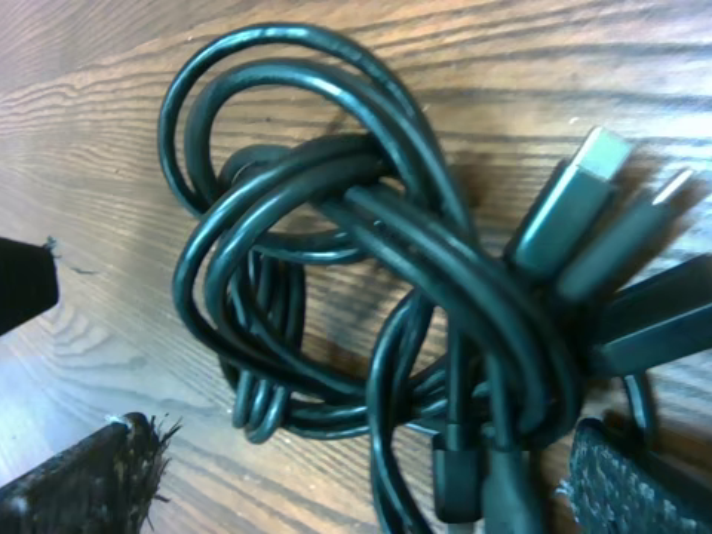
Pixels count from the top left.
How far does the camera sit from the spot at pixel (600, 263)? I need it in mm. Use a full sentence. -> In camera coordinates, the spot at pixel (600, 263) has a depth of 90 mm.
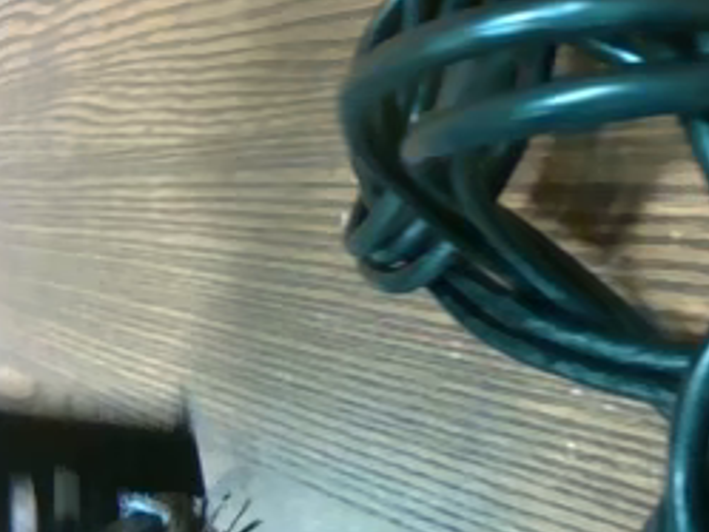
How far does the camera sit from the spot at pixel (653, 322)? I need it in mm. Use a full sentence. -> In camera coordinates, the spot at pixel (653, 322) has a depth of 146 mm.
